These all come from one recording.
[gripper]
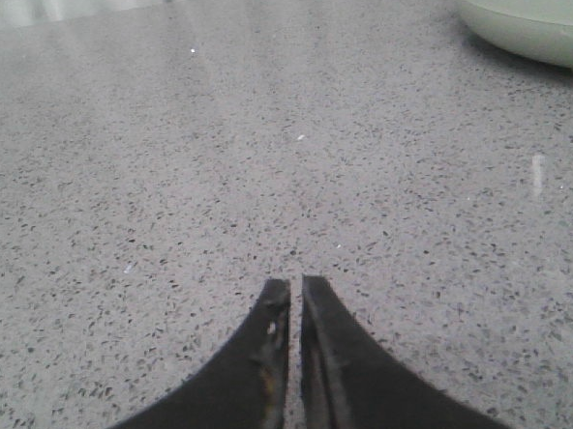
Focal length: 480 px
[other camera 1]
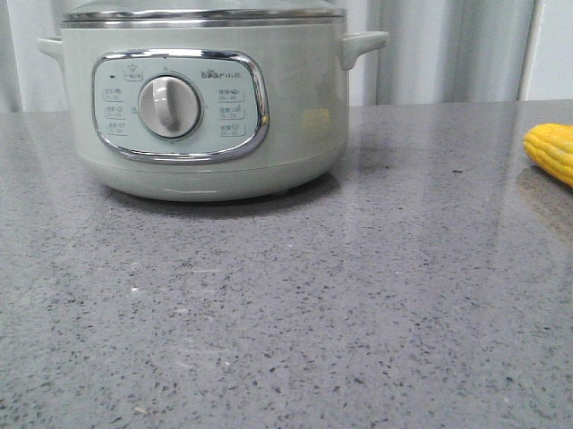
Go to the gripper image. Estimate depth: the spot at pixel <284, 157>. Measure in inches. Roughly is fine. Approximately 10 in.
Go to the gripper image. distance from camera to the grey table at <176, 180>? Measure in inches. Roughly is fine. Approximately 10 in.
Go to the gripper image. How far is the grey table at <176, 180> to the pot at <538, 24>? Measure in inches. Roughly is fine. Approximately 8 in.
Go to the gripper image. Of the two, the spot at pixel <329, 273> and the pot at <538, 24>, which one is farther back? The pot at <538, 24>.
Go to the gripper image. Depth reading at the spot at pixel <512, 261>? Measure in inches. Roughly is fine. Approximately 7 in.
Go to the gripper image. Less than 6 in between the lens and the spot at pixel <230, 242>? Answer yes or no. No.
